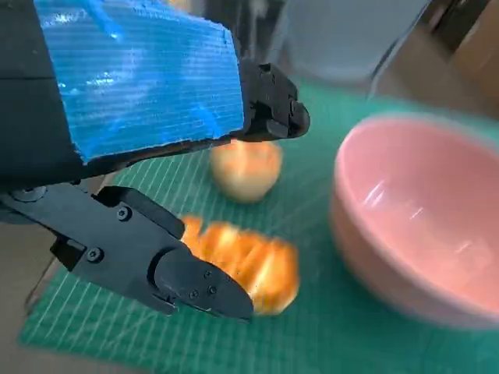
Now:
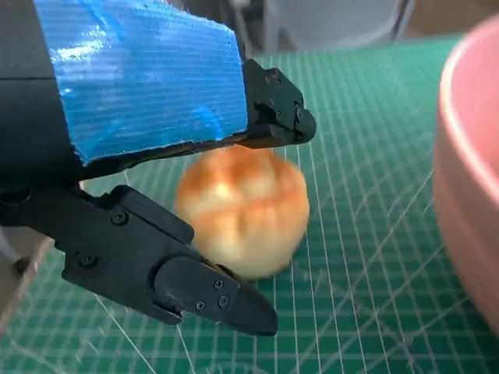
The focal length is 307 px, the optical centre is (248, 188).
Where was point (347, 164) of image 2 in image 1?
[302, 159]
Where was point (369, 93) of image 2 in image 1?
[328, 121]
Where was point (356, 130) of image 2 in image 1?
[313, 141]
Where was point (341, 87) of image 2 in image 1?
[313, 111]
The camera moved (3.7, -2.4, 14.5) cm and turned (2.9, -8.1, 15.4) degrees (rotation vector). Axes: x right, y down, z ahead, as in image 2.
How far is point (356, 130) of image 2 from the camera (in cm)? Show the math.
In image 1: (313, 141)
Lens distortion: small
Corrected for the turn = (313, 141) rotated by (-2.9, 8.1, -15.4) degrees = (345, 133)
Parallax in x = 345 - 356 = -11 px
Pixels from centre = 345 - 248 = 97 px
Depth = (focal length * move right - pixels from centre * move ahead) / parallax = (307 * 3.7 - 97 * 14.5) / (-11) = (1135.9 - 1406.5) / (-11) = -270.6 / (-11) = 24.6 cm
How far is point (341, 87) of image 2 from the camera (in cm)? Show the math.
In image 1: (313, 111)
Lens distortion: small
Corrected for the turn = (313, 111) rotated by (-2.9, 8.1, -15.4) degrees = (337, 104)
Parallax in y = 104 - 87 = 17 px
Pixels from centre = 104 - 188 = -84 px
Depth = (focal length * move down - pixels from centre * move ahead) / parallax = (307 * (-2.4) - (-84) * 14.5) / 17 = (-736.8 - (-1218)) / 17 = 481.2 / 17 = 28.3 cm
